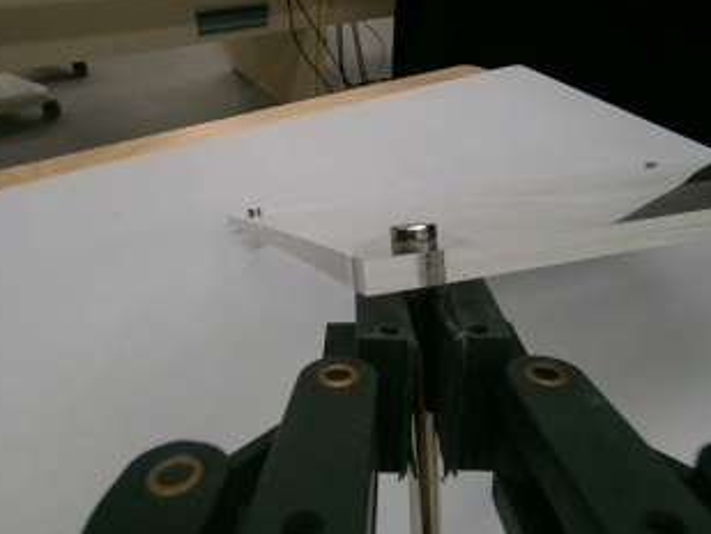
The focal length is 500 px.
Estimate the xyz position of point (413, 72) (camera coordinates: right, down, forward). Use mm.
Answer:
(162, -546, 1399)

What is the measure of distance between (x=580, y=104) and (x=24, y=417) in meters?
0.508

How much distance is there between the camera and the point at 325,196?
13.25 inches

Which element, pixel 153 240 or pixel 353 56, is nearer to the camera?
pixel 153 240

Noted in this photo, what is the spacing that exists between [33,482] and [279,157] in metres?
0.252

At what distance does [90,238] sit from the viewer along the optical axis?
28.8 centimetres

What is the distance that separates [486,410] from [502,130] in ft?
1.294

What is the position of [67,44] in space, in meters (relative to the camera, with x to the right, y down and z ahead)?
(-0.668, -0.516, 1.161)

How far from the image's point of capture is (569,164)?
1.289 ft

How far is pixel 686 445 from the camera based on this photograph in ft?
0.704

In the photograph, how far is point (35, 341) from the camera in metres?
0.232

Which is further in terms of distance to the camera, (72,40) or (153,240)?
(72,40)

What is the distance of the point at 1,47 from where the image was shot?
109.4cm

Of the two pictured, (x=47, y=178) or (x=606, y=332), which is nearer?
(x=606, y=332)

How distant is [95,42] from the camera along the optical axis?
119.0cm

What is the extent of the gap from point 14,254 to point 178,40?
3.940ft

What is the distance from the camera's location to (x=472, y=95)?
0.485m
